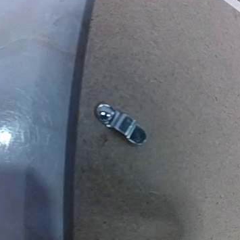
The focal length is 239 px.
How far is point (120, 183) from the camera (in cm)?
10.4
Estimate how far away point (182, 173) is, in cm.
12.3
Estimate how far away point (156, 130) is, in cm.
11.7
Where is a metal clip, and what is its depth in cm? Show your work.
Position in the image: (121, 123)
Edges: (96, 106), (145, 140)
Span in the image = sqrt((145 - 96)^2 + (140 - 106)^2) = 60 px
Actual span ≈ 2.7 cm
Depth = focal length * actual span / span in the image = 239 * 2.7 / 60 = 10.8 cm
